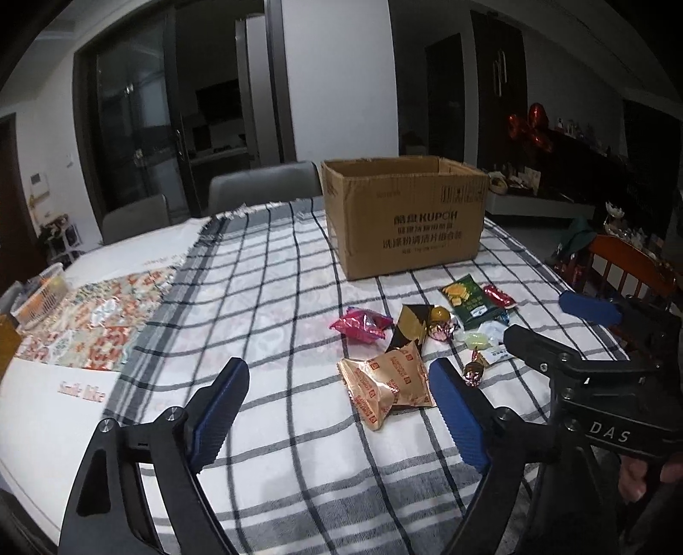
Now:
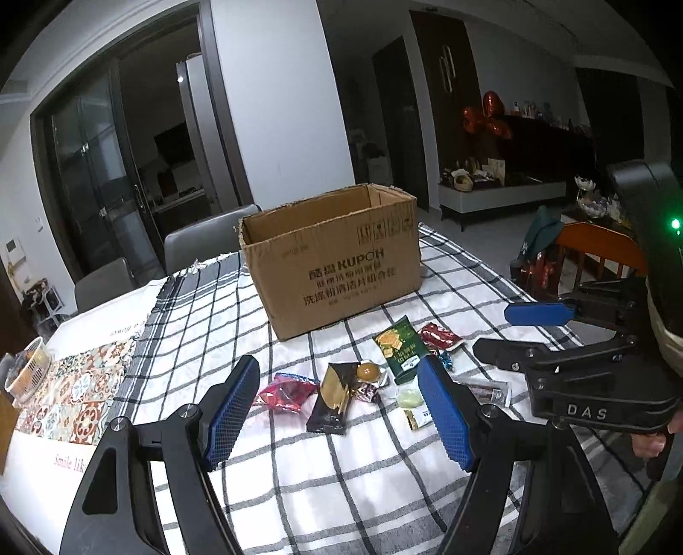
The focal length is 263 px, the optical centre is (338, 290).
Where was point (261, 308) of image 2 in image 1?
[325, 250]
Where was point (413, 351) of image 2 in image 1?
[480, 302]
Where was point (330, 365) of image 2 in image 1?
[404, 305]
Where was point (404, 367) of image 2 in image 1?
[473, 314]
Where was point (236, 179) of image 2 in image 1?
[283, 140]
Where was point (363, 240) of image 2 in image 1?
[444, 199]
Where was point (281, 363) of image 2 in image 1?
[350, 299]
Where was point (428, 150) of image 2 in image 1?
[468, 148]
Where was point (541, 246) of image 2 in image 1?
[575, 249]
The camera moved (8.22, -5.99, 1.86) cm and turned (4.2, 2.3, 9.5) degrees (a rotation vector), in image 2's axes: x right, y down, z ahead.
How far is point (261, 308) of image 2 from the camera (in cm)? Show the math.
In image 1: (325, 250)
Lens distortion: small
Without the rotation = (325, 250) rotated by (-4.2, -2.3, -9.5) degrees = (310, 273)
Disparity in x = 310 - 261 = 49 px
Pixels from centre = 310 - 338 = -28 px
Depth = (focal length × move right - pixels from centre × move ahead) / disparity = (263 × 8.22 - (-28) × 1.86) / 49 = (2161.86 - (-52.08)) / 49 = 2213.94 / 49 = 45.2 cm
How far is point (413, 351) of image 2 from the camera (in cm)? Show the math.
In image 1: (480, 302)
Lens distortion: too large to triangulate
Depth by eye ≈ 27.7 cm
